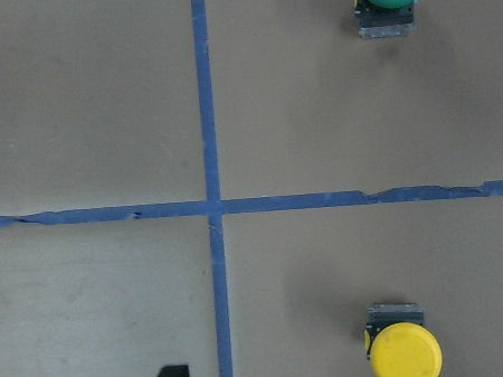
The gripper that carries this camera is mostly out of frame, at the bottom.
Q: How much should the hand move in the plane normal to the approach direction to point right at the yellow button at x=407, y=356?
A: Go 4.2 cm right and 4.7 cm down.
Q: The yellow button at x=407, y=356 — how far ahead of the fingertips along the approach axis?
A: I'd say 11.6 cm.
